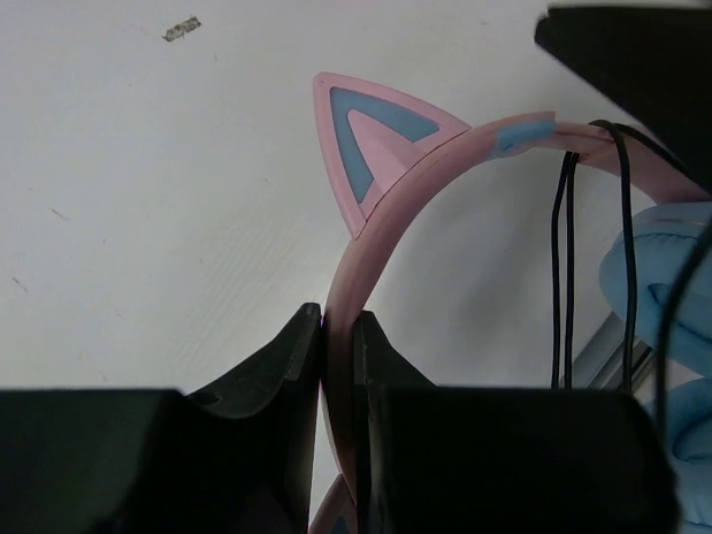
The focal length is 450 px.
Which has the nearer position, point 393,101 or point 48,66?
point 393,101

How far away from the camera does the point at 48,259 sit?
1.163 ft

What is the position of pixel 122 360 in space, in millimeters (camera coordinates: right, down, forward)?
(-181, 73, 347)

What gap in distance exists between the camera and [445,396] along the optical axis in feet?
0.112

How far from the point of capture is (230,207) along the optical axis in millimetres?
342

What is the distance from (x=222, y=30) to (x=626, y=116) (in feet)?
0.999

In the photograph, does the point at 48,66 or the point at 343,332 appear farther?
the point at 48,66

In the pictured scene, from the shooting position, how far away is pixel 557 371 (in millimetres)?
315

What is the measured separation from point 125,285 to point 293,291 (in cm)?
13.3

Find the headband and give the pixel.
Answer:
[414,184]

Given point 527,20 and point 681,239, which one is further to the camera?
point 527,20

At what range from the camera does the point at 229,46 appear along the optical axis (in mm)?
345

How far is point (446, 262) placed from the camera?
327 mm

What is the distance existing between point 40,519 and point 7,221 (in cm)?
42.3

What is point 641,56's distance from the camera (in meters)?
0.099

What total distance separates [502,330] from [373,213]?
0.222 metres

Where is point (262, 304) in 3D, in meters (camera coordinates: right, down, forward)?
(-0.070, 0.028, 0.338)

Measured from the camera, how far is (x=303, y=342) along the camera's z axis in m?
0.112
